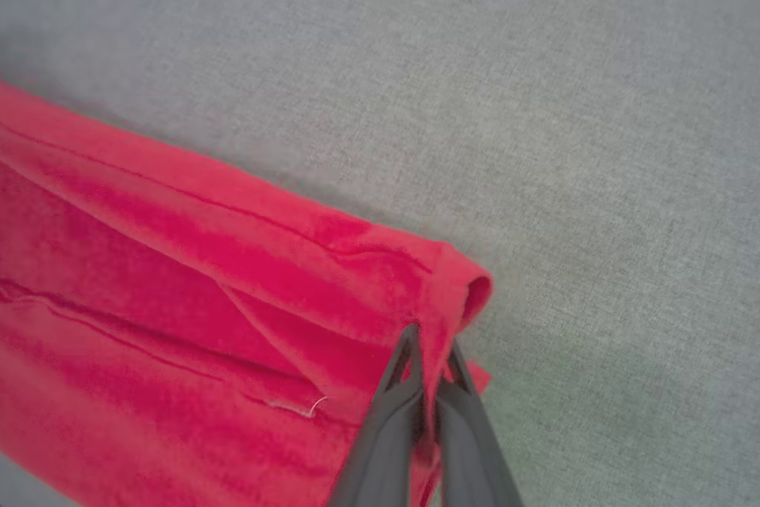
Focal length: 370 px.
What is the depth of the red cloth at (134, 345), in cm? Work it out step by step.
Actual size ≈ 16.1 cm
Endpoints: (69, 497), (215, 161)
Apparent size = √((215 − 69)² + (497 − 161)²) = 366 px
Distance from the camera = focal length × actual size / apparent size = 370 × 16.1 / 366 = 16.3 cm
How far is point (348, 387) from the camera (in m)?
0.150
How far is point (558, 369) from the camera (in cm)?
16.2
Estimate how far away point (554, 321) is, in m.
0.167
